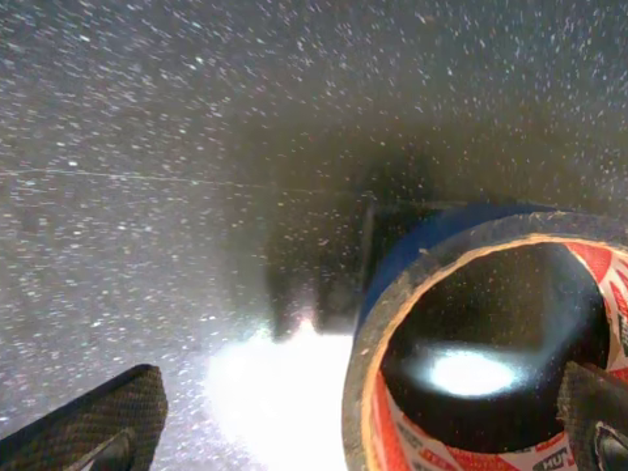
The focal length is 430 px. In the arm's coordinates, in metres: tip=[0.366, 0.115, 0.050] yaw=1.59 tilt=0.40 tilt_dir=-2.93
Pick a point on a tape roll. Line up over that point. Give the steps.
Tape roll: at (403, 301)
Where the gripper would land: (364, 371)
Error right in the picture ≈ 0.008 m
Error up in the picture ≈ 0.018 m
Picture right, in the arm's axes = (cos(yaw), sin(yaw)) = (cos(1.59), sin(1.59)) = (-0.019, 1.000)
Picture up, in the arm's axes = (-sin(yaw), cos(yaw)) = (-1.000, -0.019)
Move = error right · picture right + error up · picture up = 0.008 · (-0.019, 1.000) + 0.018 · (-1.000, -0.019) = (-0.018, 0.008) m
Target = tip + move = (0.366, 0.115) + (-0.018, 0.008) = (0.348, 0.123) m
Length of the move = √((-0.018)² + 0.008²) = 0.01970 m
Lined up before moving (within 0.02 m)? 0.01970 < 0.02, so yes
